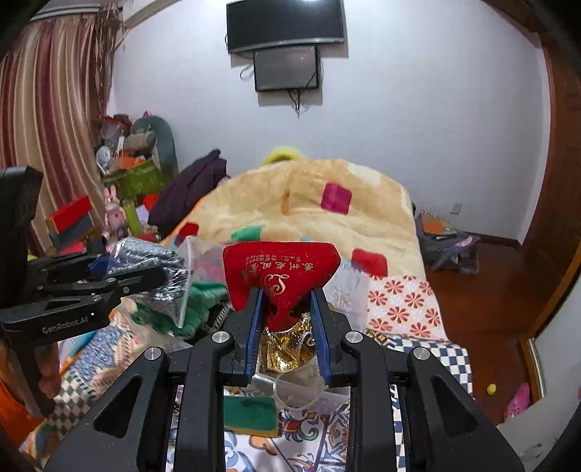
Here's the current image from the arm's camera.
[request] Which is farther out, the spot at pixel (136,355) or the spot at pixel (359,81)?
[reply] The spot at pixel (359,81).
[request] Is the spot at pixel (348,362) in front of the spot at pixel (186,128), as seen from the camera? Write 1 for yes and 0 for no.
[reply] 1
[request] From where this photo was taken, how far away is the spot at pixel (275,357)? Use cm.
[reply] Approximately 10.2 cm.
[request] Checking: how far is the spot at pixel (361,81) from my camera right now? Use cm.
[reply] Approximately 104.6 cm.
